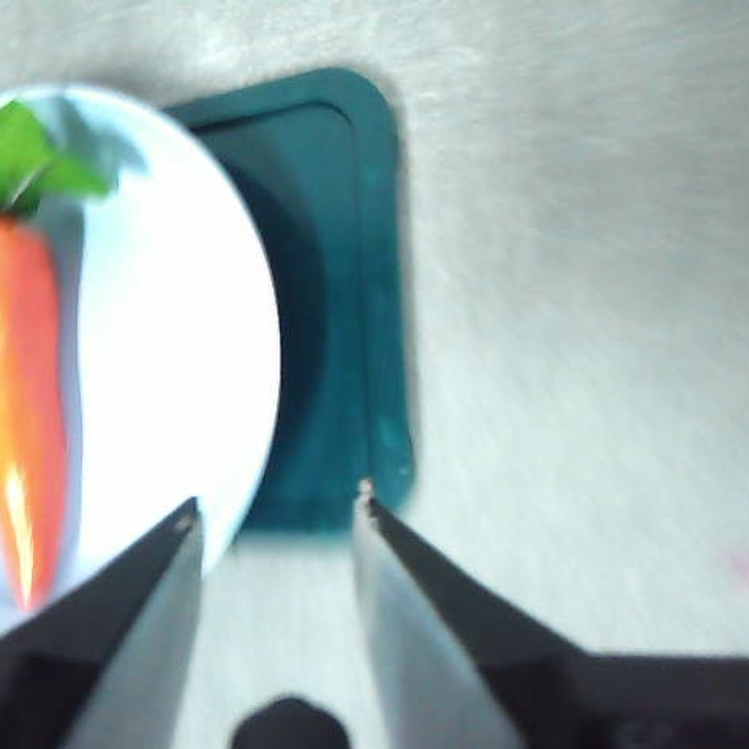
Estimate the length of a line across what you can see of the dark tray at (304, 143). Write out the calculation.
Physical size ~ 14.1 cm
Edge pixels: (274, 81), (350, 499)
Size in the image = sqrt((350 - 274)**2 + (499 - 81)**2) = 425 px
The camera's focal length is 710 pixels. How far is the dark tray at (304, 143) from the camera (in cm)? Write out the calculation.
Depth = focal length * physical size / size in the image = 710 * 14.1 / 425 = 23.6 cm
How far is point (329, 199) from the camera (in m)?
0.23
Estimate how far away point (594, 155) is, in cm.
20.7
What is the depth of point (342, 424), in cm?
23.3
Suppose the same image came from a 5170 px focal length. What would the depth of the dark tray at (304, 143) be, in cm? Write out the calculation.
Depth = focal length * physical size / size in the image = 5170 * 14.1 / 425 = 171.5 cm
